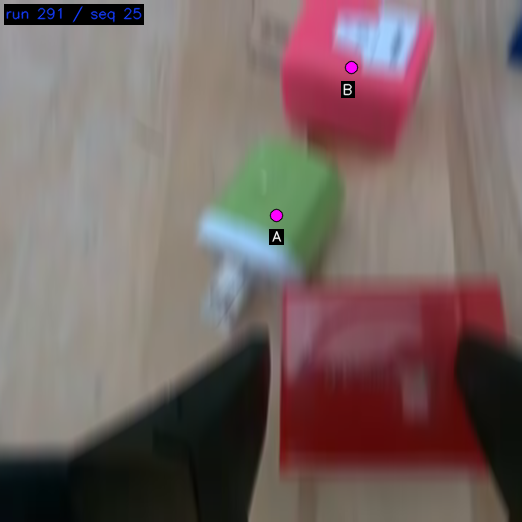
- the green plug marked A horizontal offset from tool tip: 22 mm left
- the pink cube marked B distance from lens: 132 mm
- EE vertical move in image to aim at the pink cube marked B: up
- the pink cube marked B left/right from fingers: 1 mm left
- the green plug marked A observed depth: 126 mm
